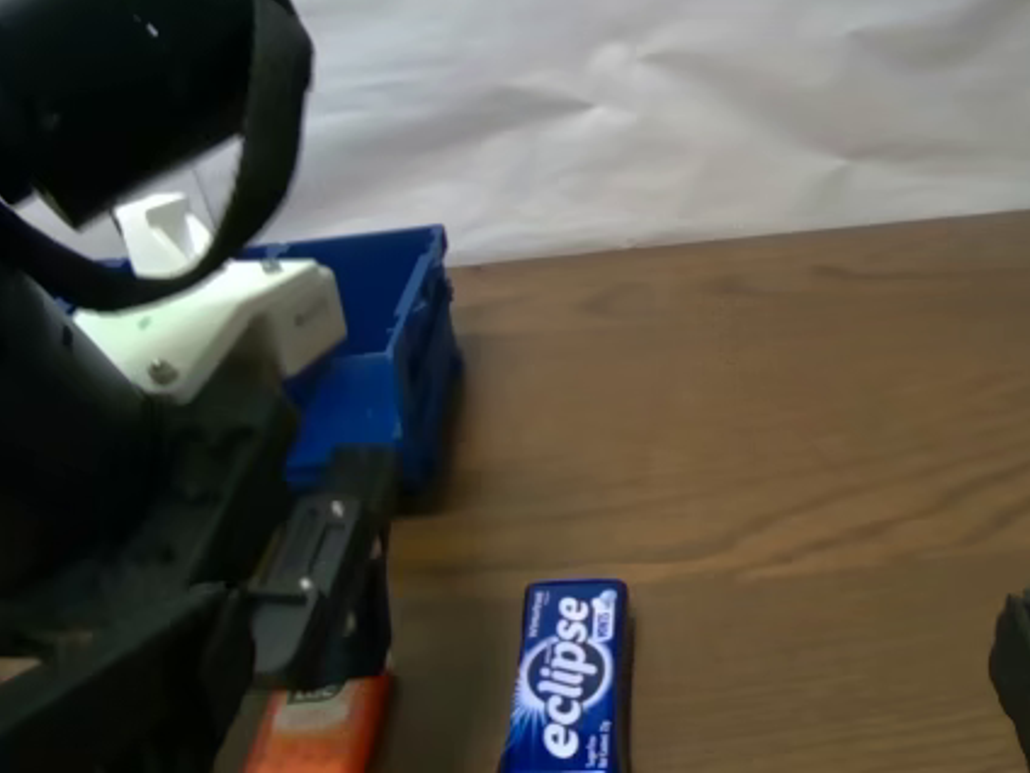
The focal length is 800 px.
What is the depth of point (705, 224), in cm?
61.8
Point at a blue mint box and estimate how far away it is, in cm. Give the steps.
Pixel: (574, 659)
Endpoints: (518, 674), (627, 677)
Size in pixels = √((627 − 518)² + (677 − 674)²) = 109 px
Physical size ≈ 3.6 cm
Distance = focal length × physical size / size in pixels = 800 × 3.6 / 109 = 26.4 cm
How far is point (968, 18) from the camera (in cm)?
55.3
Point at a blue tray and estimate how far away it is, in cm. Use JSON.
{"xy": [402, 326], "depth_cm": 36.8}
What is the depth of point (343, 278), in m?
0.479
